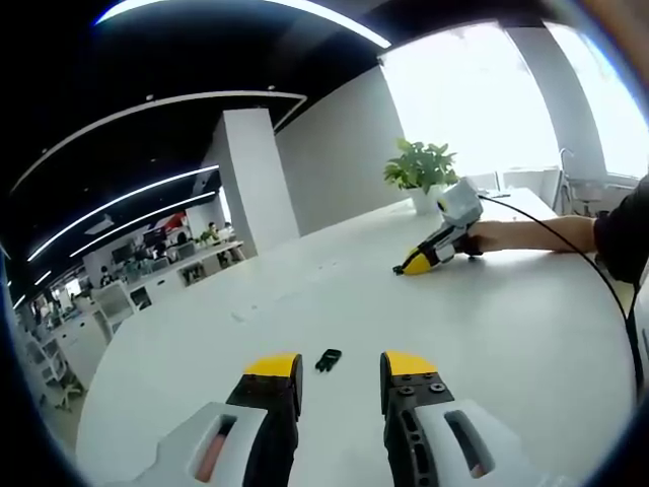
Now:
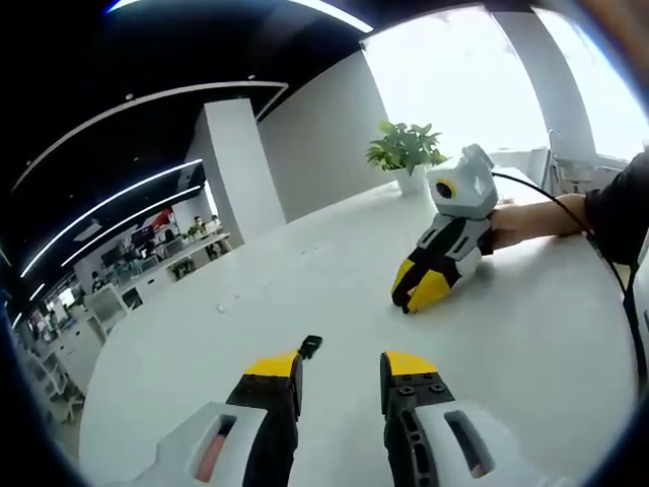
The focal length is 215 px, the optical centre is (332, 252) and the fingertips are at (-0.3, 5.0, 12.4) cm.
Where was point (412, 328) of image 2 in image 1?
[422, 336]
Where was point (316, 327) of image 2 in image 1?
[334, 340]
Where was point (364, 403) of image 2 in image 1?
[367, 407]
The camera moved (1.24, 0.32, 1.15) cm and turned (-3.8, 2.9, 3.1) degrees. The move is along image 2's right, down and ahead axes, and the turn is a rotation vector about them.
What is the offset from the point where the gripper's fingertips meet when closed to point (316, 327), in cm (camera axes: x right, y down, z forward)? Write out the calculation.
In image 1: (334, 340)
Lens distortion: too large to triangulate
Estimated depth ~ 24.2 cm
Right of the camera ~ -1.8 cm
Down from the camera ~ 8.8 cm
From the fingertips = (right, down, depth) - fingertips = (-1.8, 8.8, 24.2) - (-0.3, 5.0, 12.4) = (-1.5, 3.8, 11.8) cm
Between the fingers? no
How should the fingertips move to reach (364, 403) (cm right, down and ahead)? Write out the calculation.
In image 1: (367, 407)
Lens distortion: too large to triangulate
Estimated depth ~ 13.3 cm
Right of the camera ~ 2.4 cm
Down from the camera ~ 11.5 cm
From the fingertips = (right, down, depth) - fingertips = (2.4, 11.5, 13.3) - (-0.3, 5.0, 12.4) = (2.7, 6.5, 0.9) cm
Between the fingers? no
